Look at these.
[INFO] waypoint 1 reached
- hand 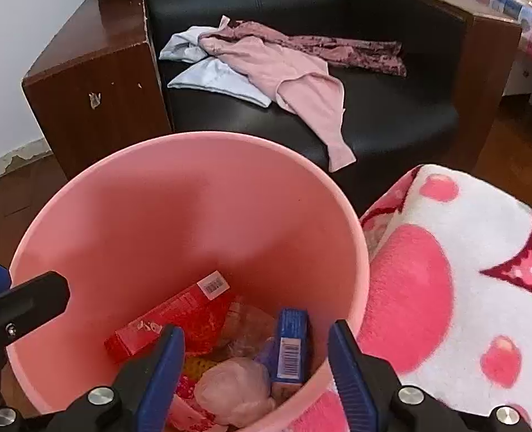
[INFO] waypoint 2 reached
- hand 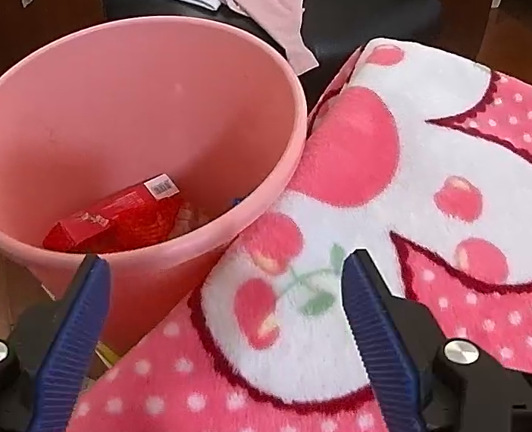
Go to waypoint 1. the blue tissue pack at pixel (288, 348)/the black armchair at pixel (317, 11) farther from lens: black armchair
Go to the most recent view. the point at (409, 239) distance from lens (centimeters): 25.0
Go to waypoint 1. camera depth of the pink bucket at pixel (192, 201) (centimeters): 29.0
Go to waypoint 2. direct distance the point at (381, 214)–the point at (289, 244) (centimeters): 5.9
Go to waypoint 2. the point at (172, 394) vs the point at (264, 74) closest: point at (172, 394)
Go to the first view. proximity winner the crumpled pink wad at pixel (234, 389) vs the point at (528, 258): point at (528, 258)
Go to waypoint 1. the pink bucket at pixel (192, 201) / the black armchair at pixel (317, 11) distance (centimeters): 78.3
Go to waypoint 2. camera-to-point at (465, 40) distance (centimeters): 82.3
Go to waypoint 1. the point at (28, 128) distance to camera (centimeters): 108.8
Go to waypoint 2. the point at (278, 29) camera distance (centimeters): 62.7
